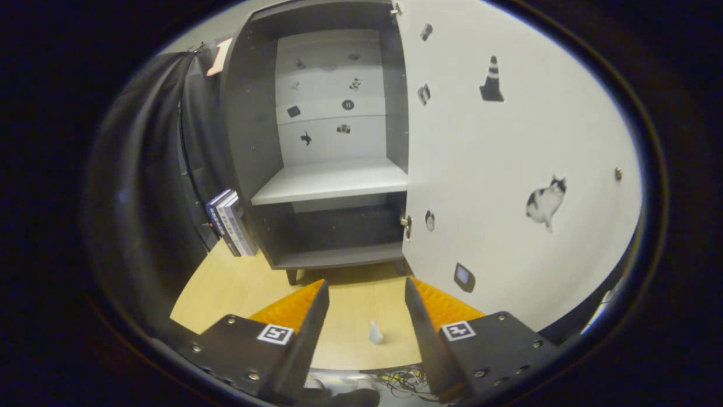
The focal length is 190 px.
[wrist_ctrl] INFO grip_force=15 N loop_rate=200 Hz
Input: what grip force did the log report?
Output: The log reported a grip force of 15 N.
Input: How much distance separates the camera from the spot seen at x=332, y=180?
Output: approx. 42.4 cm
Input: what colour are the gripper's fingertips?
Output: Orange-yellow
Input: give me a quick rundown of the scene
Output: A two-finger gripper is facing an open cabinet standing on a light wood surface. The cabinet door is swung out to the right and has pictures on it, including a cat and a traffic cone. A few books stand to the left in front of dark fabric.
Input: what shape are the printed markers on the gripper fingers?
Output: They're square.
